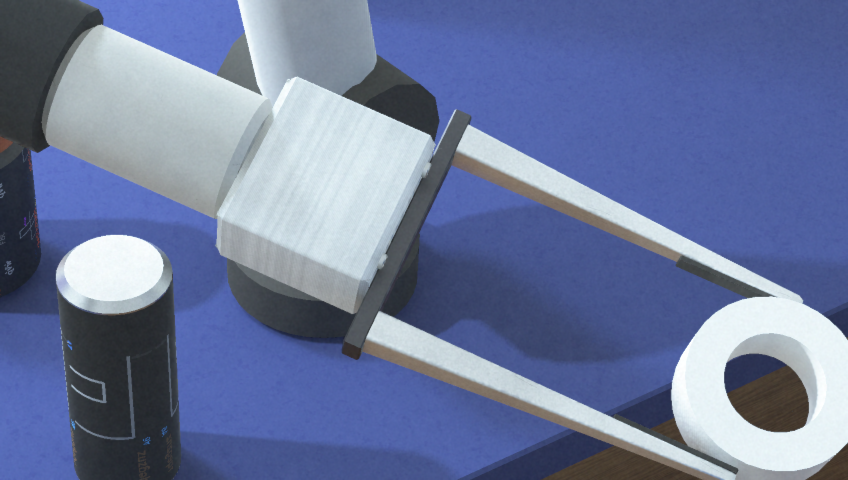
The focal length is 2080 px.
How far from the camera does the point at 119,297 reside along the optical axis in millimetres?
935

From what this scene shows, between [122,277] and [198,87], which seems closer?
[198,87]

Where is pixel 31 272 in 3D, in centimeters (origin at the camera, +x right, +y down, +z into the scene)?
(-21.3, 1.8, 112.8)

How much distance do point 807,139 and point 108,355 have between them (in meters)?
0.502

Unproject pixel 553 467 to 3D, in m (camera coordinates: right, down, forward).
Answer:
(0.067, 0.118, 1.082)

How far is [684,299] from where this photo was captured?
1.149 metres

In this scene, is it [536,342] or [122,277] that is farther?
[536,342]

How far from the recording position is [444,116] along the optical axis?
1262mm

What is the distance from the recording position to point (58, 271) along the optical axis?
3.118ft

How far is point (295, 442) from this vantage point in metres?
1.056

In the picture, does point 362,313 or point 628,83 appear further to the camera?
point 628,83

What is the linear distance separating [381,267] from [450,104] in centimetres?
64.7

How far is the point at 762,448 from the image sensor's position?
2.050ft

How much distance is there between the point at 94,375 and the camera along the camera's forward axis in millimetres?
961

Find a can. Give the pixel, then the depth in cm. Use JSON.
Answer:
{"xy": [120, 359], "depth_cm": 95.2}

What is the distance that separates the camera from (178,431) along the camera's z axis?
101.8 centimetres

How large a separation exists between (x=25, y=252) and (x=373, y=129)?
0.511 meters
